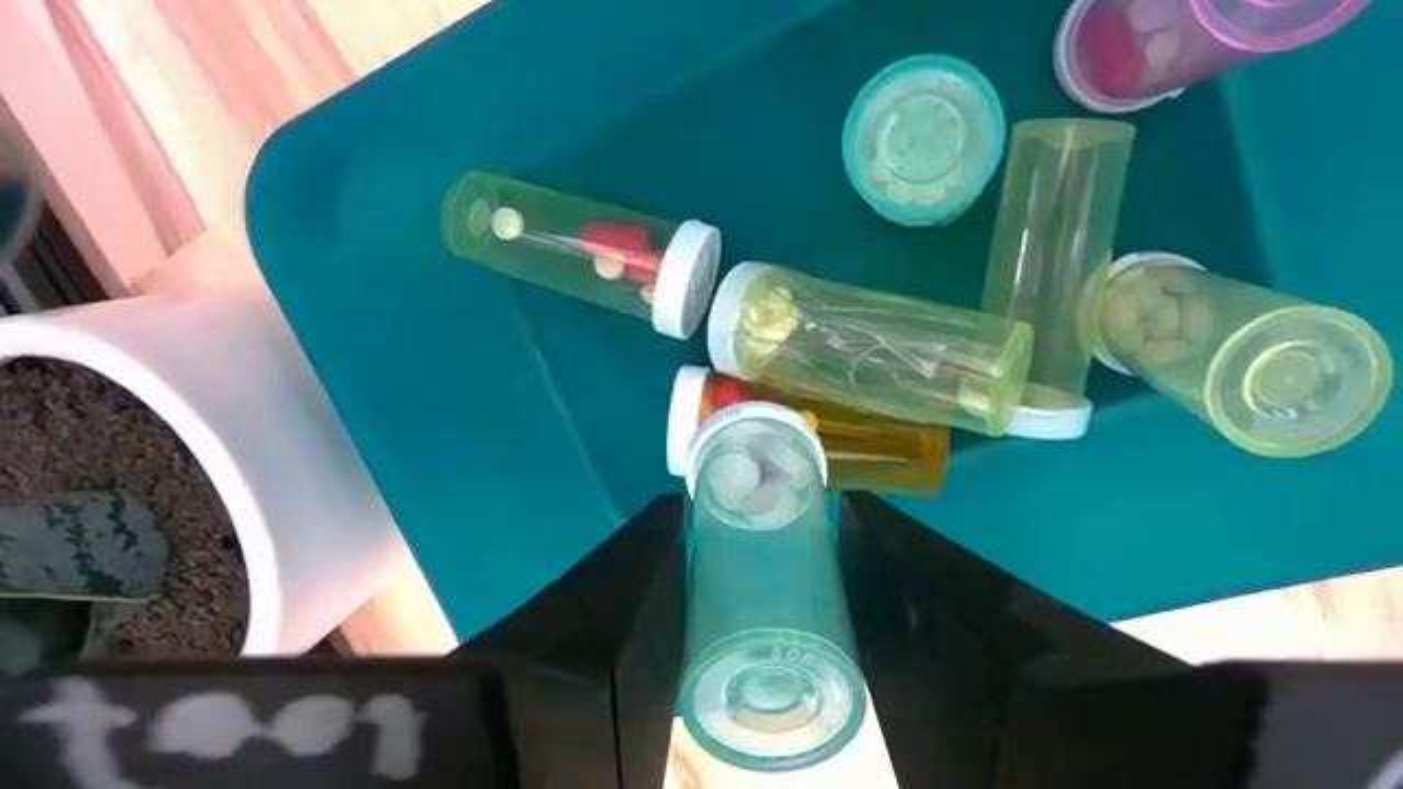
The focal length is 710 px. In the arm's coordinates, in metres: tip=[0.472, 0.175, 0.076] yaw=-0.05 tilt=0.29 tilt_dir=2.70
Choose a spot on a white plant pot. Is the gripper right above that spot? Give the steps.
White plant pot: at (132, 470)
Going straight down, the gripper lands at: (772, 525)
Offset right in the picture ≈ -0.135 m
Offset up in the picture ≈ -0.004 m
Picture right, in the arm's axes = (cos(yaw), sin(yaw)) = (cos(-0.05), sin(-0.05)) = (0.999, -0.050)
Picture up, in the arm's axes = (-sin(yaw), cos(yaw)) = (0.050, 0.999)
Move = offset right · picture right + offset up · picture up = -0.135 · (0.999, -0.050) + (-0.004) · (0.050, 0.999) = (-0.135, 0.003) m
Goal = tip + move = (0.472, 0.175) + (-0.135, 0.003) = (0.337, 0.178) m
Distance to move = √((-0.135)² + 0.003²) = 0.135 m
Lined up (within 0.02 m)? 0.135 ≥ 0.02, so no
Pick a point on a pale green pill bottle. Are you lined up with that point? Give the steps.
Pale green pill bottle: at (757, 579)
Going straight down, the gripper lands at: (772, 525)
Offset right in the picture ≈ 0.002 m
Offset up in the picture ≈ 0.002 m
Picture right, in the arm's axes = (cos(yaw), sin(yaw)) = (cos(-0.05), sin(-0.05)) = (0.999, -0.050)
Picture up, in the arm's axes = (-sin(yaw), cos(yaw)) = (0.050, 0.999)
Move = offset right · picture right + offset up · picture up = 0.002 · (0.999, -0.050) + 0.002 · (0.050, 0.999) = (0.002, 0.002) m
Goal = tip + move = (0.472, 0.175) + (0.002, 0.002) = (0.474, 0.177) m
Distance to move = √(0.002² + 0.002²) = 0.003 m
Lined up (within 0.02 m)? 0.003 < 0.02, so yes
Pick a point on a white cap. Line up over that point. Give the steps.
White cap: at (687, 279)
Going straight down, the gripper lands at: (772, 525)
Offset right in the picture ≈ -0.028 m
Offset up in the picture ≈ 0.035 m
Picture right, in the arm's axes = (cos(yaw), sin(yaw)) = (cos(-0.05), sin(-0.05)) = (0.999, -0.050)
Picture up, in the arm's axes = (-sin(yaw), cos(yaw)) = (0.050, 0.999)
Move = offset right · picture right + offset up · picture up = -0.028 · (0.999, -0.050) + 0.035 · (0.050, 0.999) = (-0.026, 0.036) m
Goal = tip + move = (0.472, 0.175) + (-0.026, 0.036) = (0.446, 0.211) m
Distance to move = √((-0.026)² + 0.036²) = 0.044 m
Lined up before the move (within 0.02 m)? 0.044 ≥ 0.02, so no
